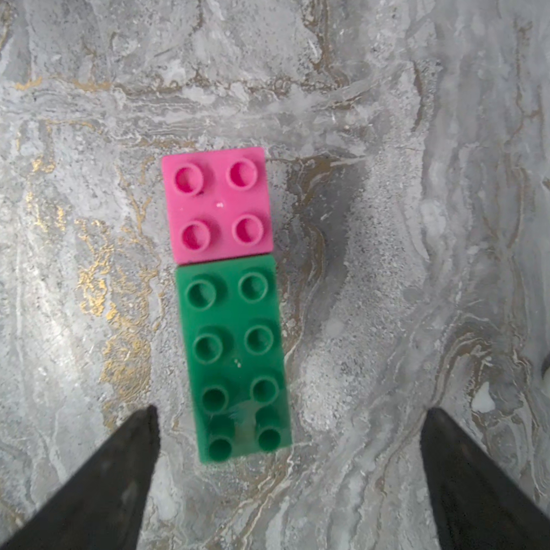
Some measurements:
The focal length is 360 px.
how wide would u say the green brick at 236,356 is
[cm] 3.1 centimetres.
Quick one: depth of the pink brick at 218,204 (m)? 0.113 metres.
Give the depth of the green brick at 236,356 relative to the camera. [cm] 11.7 centimetres.
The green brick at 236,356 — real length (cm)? 6.3 centimetres.
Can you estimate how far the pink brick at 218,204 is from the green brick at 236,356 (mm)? 46 millimetres.
